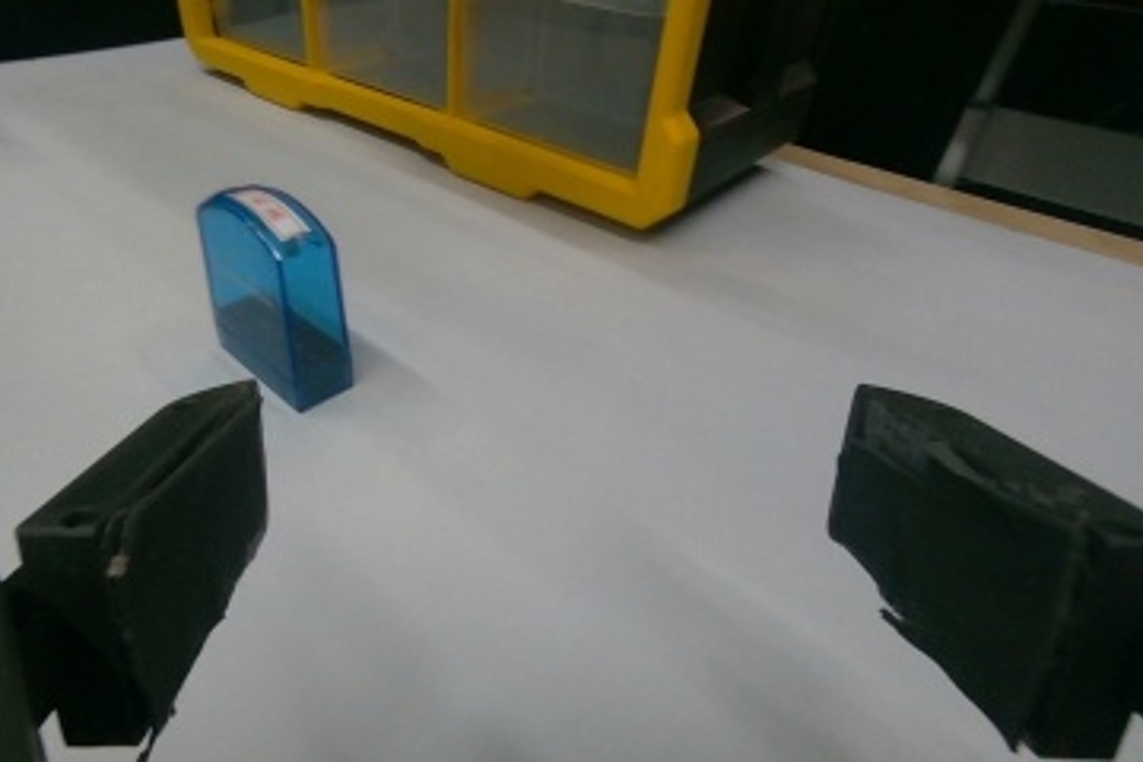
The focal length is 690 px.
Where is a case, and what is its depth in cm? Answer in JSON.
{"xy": [277, 296], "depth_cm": 19.3}
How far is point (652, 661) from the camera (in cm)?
15.3
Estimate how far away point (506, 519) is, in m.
0.185
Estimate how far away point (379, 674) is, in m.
0.149
